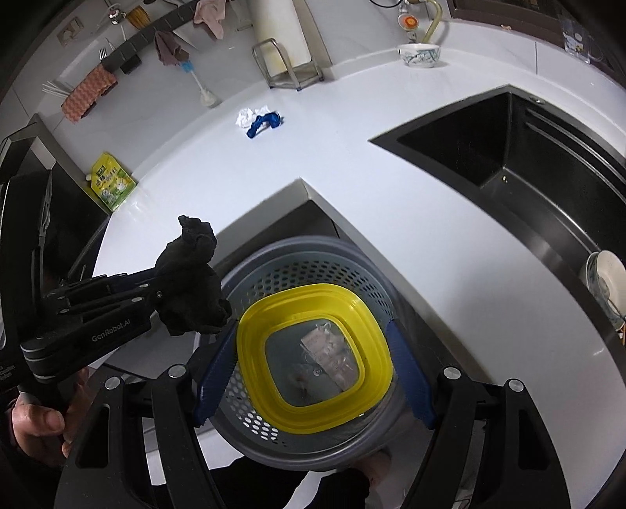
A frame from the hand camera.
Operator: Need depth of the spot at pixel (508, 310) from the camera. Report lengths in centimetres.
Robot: 11.9cm
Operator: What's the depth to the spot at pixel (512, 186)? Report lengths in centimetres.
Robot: 37.3cm
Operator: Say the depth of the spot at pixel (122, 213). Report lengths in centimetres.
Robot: 49.8cm
